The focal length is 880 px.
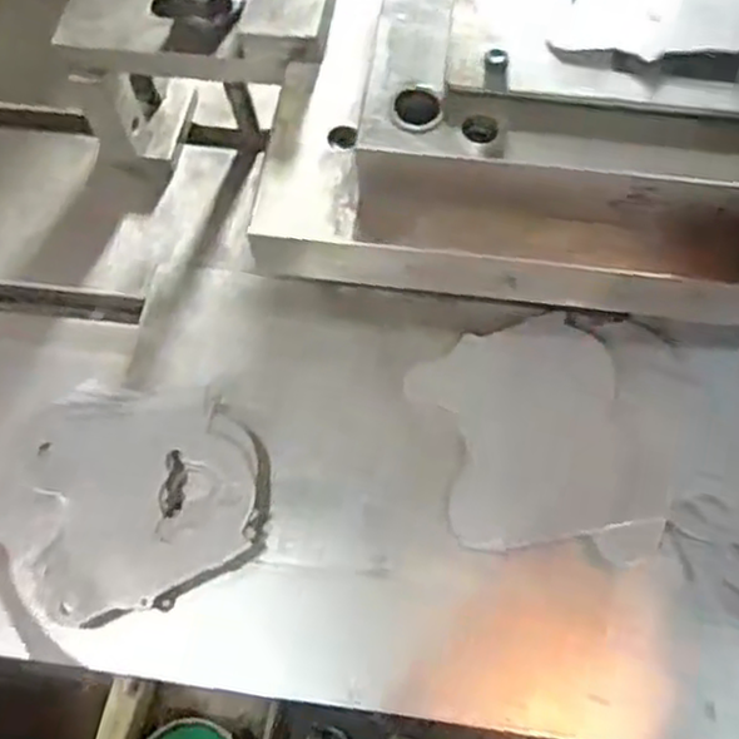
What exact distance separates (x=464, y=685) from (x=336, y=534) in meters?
0.120

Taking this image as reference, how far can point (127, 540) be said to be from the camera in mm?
557

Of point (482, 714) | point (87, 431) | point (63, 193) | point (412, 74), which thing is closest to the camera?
point (412, 74)

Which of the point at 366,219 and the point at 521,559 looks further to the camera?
the point at 521,559

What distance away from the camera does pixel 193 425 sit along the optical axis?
586mm

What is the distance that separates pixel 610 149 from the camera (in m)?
0.469

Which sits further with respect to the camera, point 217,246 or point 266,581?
point 217,246

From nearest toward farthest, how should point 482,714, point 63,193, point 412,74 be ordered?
1. point 412,74
2. point 482,714
3. point 63,193

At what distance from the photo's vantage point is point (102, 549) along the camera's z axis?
55.7 centimetres

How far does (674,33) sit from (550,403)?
24.7cm

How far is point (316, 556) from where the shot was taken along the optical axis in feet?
1.894

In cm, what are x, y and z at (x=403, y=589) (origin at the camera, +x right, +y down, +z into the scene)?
(2.3, 13.5, 56.7)

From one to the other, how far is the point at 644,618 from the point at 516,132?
304mm

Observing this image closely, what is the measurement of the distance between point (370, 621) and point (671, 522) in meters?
0.196

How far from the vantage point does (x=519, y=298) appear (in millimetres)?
513

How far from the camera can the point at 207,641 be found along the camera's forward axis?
55.6 centimetres

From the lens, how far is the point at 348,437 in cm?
61.1

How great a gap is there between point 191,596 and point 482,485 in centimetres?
19.6

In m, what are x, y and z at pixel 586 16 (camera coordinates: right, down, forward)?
(0.123, -0.200, 0.472)

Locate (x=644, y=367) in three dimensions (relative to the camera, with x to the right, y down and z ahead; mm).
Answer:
(182, -3, 573)

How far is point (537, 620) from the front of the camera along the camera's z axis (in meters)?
0.553

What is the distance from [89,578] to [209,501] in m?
0.082

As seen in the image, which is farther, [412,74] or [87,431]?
[87,431]
